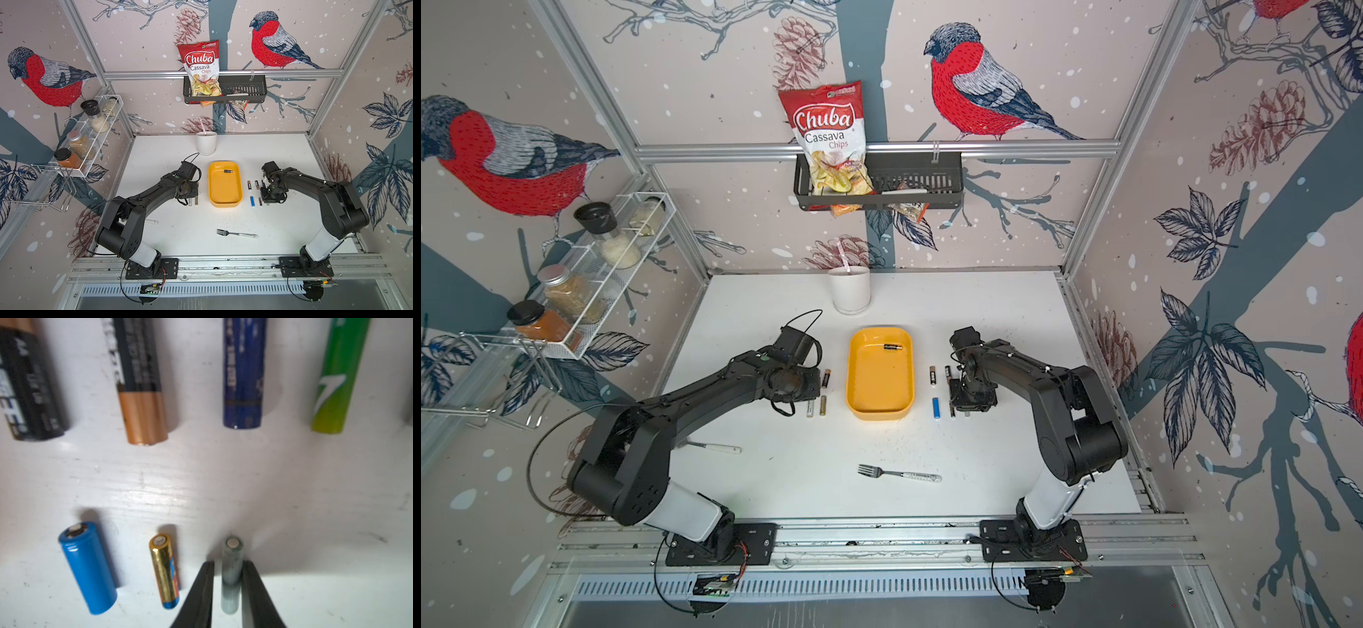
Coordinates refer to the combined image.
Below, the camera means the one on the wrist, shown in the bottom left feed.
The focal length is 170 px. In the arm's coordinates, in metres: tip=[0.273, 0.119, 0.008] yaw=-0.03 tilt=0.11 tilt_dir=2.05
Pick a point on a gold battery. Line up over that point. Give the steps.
Gold battery: at (164, 570)
Spot straight below the gripper: (225, 571)
Gap right in the picture ≈ -0.029 m
Gap up in the picture ≈ 0.008 m
Picture right, in the arm's axes = (cos(yaw), sin(yaw)) = (cos(-0.03), sin(-0.03)) = (1.000, -0.030)
Picture up, in the arm's axes = (-sin(yaw), cos(yaw)) = (0.030, 1.000)
Move = gap right × picture right + gap up × picture up = -0.029 × (1.000, -0.030) + 0.008 × (0.030, 1.000) = (-0.029, 0.009) m
Target = tip + move = (0.273, 0.119) + (-0.029, 0.009) = (0.244, 0.128) m
Length of the move = √((-0.029)² + 0.009²) = 0.030 m
Already lined up (within 0.02 m)? 0.030 ≥ 0.02, so no
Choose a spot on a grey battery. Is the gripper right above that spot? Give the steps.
Grey battery: at (232, 552)
Spot straight below the gripper: (225, 571)
Gap right in the picture ≈ 0.003 m
Gap up in the picture ≈ 0.021 m
Picture right, in the arm's axes = (cos(yaw), sin(yaw)) = (cos(-0.03), sin(-0.03)) = (1.000, -0.030)
Picture up, in the arm's axes = (-sin(yaw), cos(yaw)) = (0.030, 1.000)
Move = gap right × picture right + gap up × picture up = 0.003 × (1.000, -0.030) + 0.021 × (0.030, 1.000) = (0.004, 0.021) m
Target = tip + move = (0.273, 0.119) + (0.004, 0.021) = (0.277, 0.140) m
Length of the move = √(0.004² + 0.021²) = 0.021 m
Lined up (within 0.02 m)? 0.021 ≥ 0.02, so no
